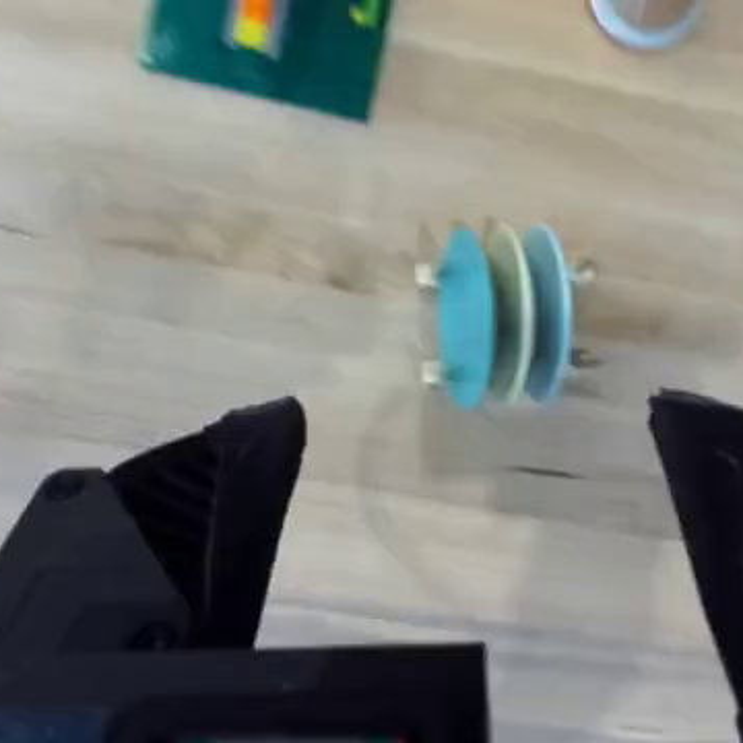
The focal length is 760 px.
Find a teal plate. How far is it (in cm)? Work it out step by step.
Pixel: (467, 296)
Endpoints: (467, 228), (467, 407)
Size in the image = 407 - 228 = 179 px
Actual size: about 11.2 cm
Depth = focal length * actual size / size in the image = 760 * 11.2 / 179 = 47.6 cm
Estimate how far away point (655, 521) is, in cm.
55.2
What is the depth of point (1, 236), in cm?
51.5
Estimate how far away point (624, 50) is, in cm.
55.7
